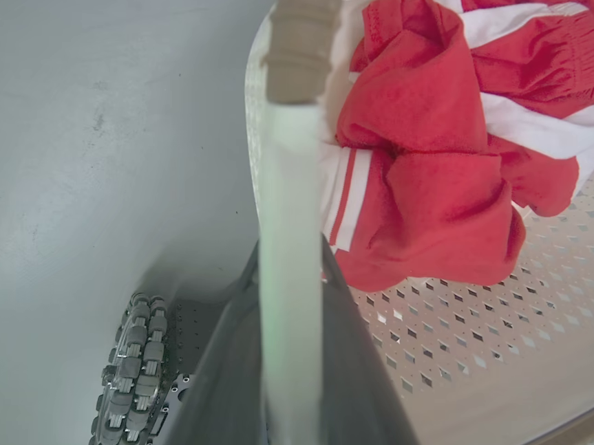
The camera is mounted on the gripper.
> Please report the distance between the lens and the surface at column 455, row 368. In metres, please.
0.221 metres
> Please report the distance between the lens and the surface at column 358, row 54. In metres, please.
0.205 metres
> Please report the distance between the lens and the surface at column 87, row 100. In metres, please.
0.360 metres
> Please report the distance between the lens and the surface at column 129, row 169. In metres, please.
0.401 metres
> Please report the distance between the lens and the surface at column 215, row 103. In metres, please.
0.400 metres
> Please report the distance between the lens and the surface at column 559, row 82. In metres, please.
0.189 metres
